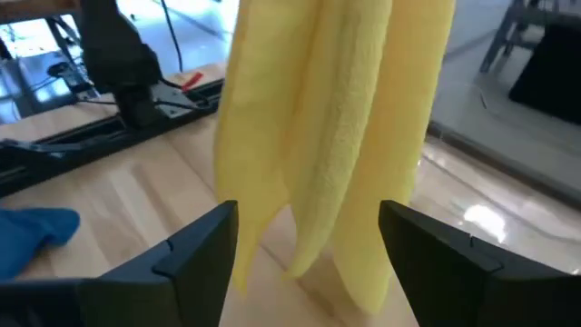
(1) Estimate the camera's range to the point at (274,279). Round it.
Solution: 12 in.
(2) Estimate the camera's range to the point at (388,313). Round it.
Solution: 11 in.
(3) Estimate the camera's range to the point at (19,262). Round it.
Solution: 12 in.
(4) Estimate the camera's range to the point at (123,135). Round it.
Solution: 18 in.
